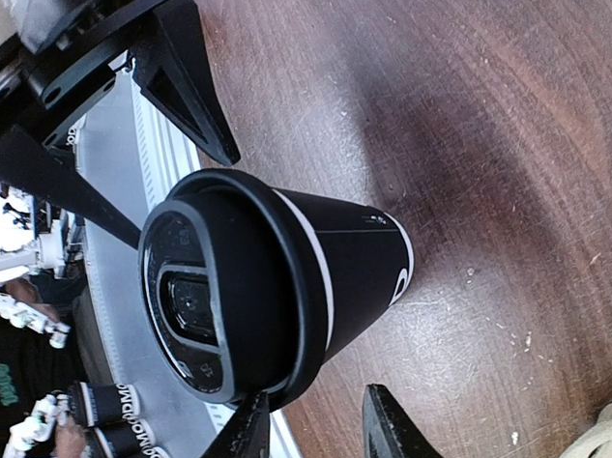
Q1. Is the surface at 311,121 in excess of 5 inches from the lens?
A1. Yes.

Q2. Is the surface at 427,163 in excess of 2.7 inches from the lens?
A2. Yes.

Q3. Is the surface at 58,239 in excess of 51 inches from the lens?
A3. No.

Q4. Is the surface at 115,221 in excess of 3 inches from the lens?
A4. Yes.

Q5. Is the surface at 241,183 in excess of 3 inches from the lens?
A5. Yes.

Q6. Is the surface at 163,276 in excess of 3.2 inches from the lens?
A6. Yes.

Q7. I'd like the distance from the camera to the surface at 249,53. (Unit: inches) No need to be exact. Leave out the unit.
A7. 10

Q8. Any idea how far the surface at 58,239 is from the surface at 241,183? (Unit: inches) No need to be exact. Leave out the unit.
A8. 41

